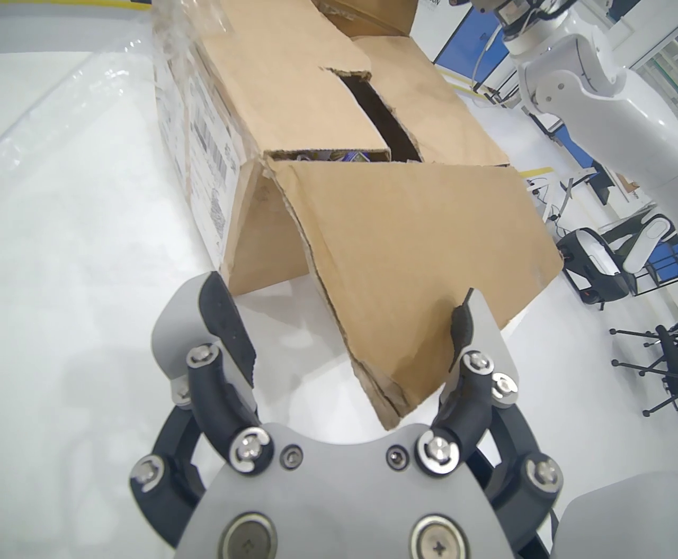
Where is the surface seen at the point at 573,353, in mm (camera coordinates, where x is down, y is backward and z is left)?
(568, -1844, -1734)

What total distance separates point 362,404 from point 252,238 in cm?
19.2

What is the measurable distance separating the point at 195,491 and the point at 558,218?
11.776 ft

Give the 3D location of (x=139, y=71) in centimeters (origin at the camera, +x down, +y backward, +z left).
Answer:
(-26.1, -29.2, 26.1)

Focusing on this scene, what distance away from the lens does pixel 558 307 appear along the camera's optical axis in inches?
79.94

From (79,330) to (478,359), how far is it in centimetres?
25.7

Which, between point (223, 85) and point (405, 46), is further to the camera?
point (405, 46)

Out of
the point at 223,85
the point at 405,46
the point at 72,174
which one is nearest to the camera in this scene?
the point at 223,85

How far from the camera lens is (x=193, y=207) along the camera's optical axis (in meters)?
0.232

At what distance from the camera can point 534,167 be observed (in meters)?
3.222

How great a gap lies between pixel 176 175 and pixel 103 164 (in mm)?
63

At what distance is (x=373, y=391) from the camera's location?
10.1 cm

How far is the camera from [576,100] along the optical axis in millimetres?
273

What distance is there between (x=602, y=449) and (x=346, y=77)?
2.582 m

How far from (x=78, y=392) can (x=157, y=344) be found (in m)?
0.155

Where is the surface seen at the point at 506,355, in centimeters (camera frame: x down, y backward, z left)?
(2.7, -8.9, -5.7)

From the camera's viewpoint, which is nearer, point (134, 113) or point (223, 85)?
point (223, 85)

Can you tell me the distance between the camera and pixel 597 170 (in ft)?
5.816

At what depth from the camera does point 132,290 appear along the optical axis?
0.201 meters

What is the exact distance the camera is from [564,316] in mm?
2008

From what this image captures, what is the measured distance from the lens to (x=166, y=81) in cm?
18.7

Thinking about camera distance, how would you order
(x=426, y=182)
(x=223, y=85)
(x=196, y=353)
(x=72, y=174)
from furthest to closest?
1. (x=72, y=174)
2. (x=426, y=182)
3. (x=223, y=85)
4. (x=196, y=353)

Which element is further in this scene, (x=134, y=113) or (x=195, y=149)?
(x=134, y=113)
